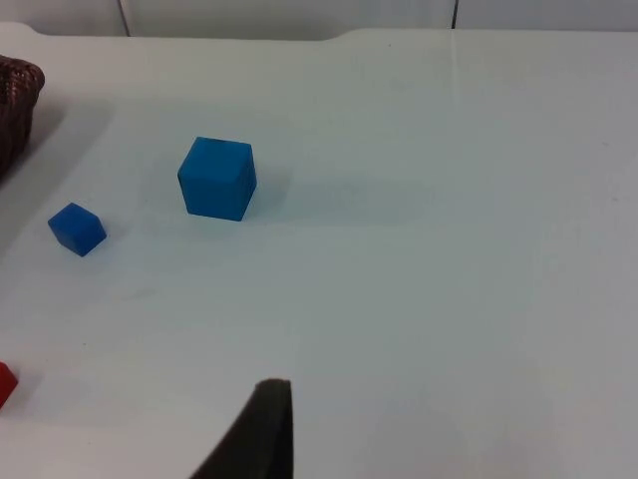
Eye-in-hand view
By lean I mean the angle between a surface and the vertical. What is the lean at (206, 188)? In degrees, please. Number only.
3
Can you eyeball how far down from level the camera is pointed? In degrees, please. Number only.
48
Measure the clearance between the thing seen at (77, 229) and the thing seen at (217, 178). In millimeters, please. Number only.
69
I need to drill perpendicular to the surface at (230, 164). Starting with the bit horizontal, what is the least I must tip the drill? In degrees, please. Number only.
87
